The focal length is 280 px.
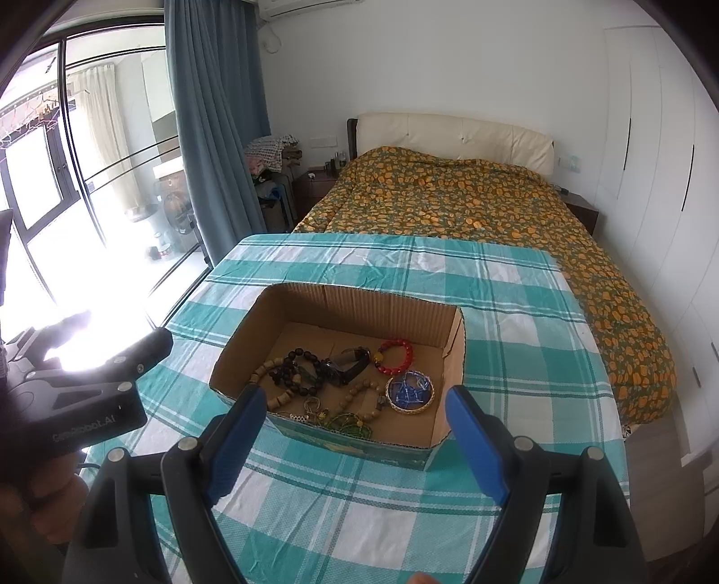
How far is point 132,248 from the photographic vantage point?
219.8 centimetres

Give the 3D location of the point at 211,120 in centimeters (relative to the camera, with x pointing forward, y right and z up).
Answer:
(127.9, -91.1, 121.6)

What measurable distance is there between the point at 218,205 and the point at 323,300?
158.0cm

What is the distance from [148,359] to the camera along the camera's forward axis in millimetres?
117

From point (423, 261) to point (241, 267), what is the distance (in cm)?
43.7

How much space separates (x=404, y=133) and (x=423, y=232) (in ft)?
3.776

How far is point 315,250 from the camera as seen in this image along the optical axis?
0.665 m

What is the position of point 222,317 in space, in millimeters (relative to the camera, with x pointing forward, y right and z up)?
(515, -268, -14)

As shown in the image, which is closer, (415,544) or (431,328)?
(415,544)

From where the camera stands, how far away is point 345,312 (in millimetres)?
423

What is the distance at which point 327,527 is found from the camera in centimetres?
24.2

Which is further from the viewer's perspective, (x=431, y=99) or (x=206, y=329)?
(x=431, y=99)

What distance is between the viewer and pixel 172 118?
1667 millimetres

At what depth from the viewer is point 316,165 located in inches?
92.03

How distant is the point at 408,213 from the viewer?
1452 millimetres

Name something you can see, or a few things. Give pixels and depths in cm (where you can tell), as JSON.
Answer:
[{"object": "open cardboard box", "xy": [360, 303], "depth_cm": 40.3}, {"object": "orange-patterned quilt", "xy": [472, 198], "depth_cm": 156.8}, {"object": "dark bead bracelet", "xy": [297, 369]}, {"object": "teal checked cloth", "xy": [517, 360], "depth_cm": 37.9}, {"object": "red bead bracelet", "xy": [396, 357]}, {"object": "tan wooden bead bracelet", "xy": [281, 399]}]

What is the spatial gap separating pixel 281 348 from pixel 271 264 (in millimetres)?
277

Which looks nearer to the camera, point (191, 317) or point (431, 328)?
point (431, 328)
